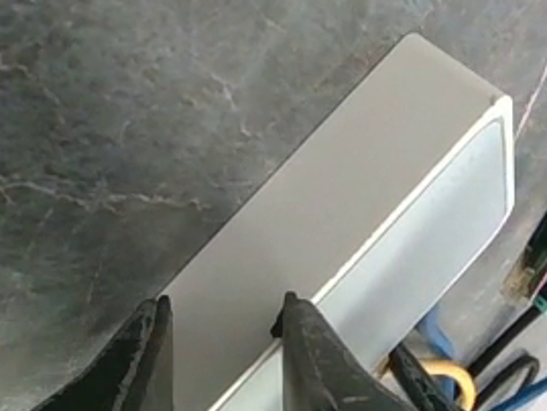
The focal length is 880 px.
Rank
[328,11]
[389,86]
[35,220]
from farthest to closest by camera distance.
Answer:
[389,86] > [328,11] > [35,220]

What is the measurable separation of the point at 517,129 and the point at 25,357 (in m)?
0.166

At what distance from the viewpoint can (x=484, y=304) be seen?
1.266 feet

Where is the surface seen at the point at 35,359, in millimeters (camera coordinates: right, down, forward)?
(-39, 25, 141)

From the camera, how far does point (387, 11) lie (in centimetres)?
15.3

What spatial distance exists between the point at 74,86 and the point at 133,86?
1.0 cm

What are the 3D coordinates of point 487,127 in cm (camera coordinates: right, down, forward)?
(3.9, -1.4, 16.2)

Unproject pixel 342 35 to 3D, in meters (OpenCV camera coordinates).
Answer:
(0.011, -0.028, 0.147)

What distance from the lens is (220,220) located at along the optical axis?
0.158 metres

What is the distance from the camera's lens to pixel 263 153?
15.3cm

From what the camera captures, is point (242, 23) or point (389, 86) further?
point (389, 86)

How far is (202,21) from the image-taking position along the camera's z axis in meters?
0.117

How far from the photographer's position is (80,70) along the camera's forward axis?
0.347 feet

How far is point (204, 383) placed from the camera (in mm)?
153

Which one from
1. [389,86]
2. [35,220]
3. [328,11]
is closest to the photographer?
[35,220]

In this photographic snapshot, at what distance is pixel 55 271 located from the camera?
0.130 metres

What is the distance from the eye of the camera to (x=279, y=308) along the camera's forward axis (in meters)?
0.154

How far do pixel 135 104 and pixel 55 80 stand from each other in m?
0.016

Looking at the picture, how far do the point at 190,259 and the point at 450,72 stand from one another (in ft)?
0.189

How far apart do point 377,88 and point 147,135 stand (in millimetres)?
53

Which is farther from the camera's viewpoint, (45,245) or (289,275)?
(289,275)

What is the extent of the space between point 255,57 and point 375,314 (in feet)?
0.240

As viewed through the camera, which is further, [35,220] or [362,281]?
[362,281]
